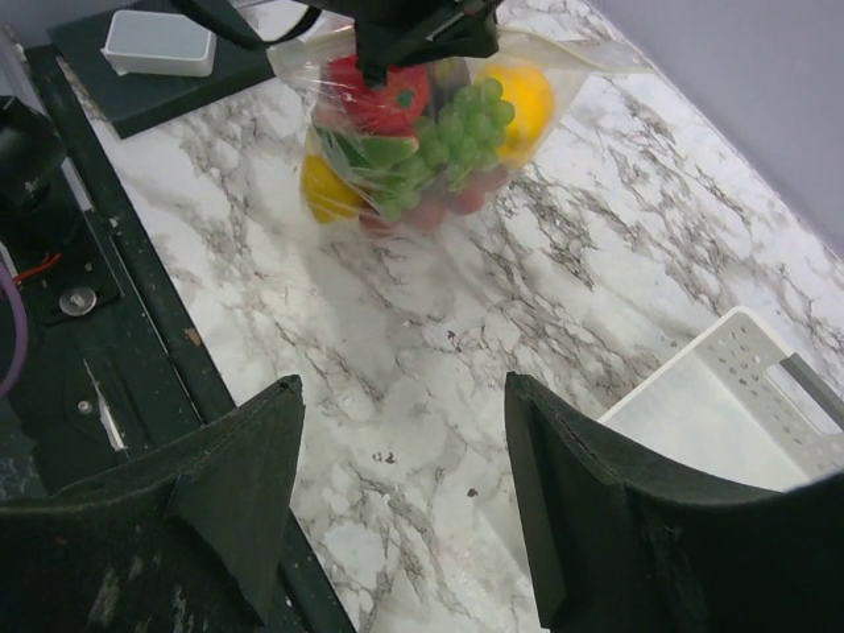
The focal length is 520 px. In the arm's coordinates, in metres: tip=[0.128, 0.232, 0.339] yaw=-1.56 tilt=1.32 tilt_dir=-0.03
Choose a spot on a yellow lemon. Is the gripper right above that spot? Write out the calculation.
Yellow lemon: at (525, 86)
Going straight down, the gripper lands at: (359, 509)
Gap right in the image ~ 0.097 m
Gap up in the image ~ 0.267 m
Image right, in the arm's axes = (cos(yaw), sin(yaw)) = (cos(-1.56), sin(-1.56)) = (0.011, -1.000)
Image up, in the arm's axes = (-sin(yaw), cos(yaw)) = (1.000, 0.011)
Move = gap right * image right + gap up * image up = 0.097 * (0.011, -1.000) + 0.267 * (1.000, 0.011) = (0.268, -0.094) m
Target = tip + move = (0.128, 0.232) + (0.268, -0.094) = (0.396, 0.138) m
Distance to move = sqrt(0.268**2 + (-0.094)**2) = 0.284 m
Lined up (within 0.02 m)? 0.284 >= 0.02, so no
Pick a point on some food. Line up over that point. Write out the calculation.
Food: at (385, 111)
Going straight down, the gripper lands at: (359, 509)
Gap right in the image ~ -0.005 m (measured in the arm's xy plane; from this camera angle, the point appears right of the landing spot)
Gap up in the image ~ 0.202 m
Image right, in the arm's axes = (cos(yaw), sin(yaw)) = (cos(-1.56), sin(-1.56)) = (0.011, -1.000)
Image up, in the arm's axes = (-sin(yaw), cos(yaw)) = (1.000, 0.011)
Move = gap right * image right + gap up * image up = -0.005 * (0.011, -1.000) + 0.202 * (1.000, 0.011) = (0.202, 0.007) m
Target = tip + move = (0.128, 0.232) + (0.202, 0.007) = (0.330, 0.239) m
Distance to move = sqrt(0.202**2 + 0.007**2) = 0.202 m
Lined up to begin with (within 0.02 m)? 0.202 >= 0.02, so no
